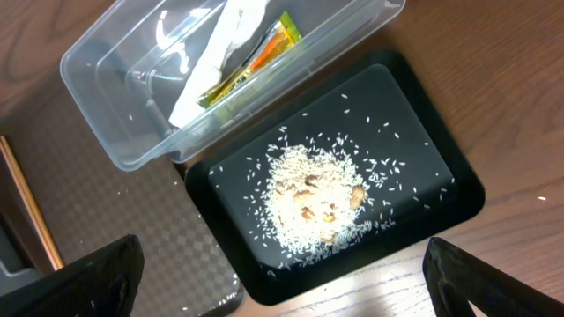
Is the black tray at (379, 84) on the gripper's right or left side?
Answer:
For alignment with the black tray at (379, 84), the direction of travel is right.
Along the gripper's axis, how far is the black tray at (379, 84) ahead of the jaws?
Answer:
In the gripper's forward direction, the gap from the tips to the black tray at (379, 84) measures 238 millimeters.
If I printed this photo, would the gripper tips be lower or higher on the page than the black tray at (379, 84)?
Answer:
In the photo, the gripper tips appear lower than the black tray at (379, 84).
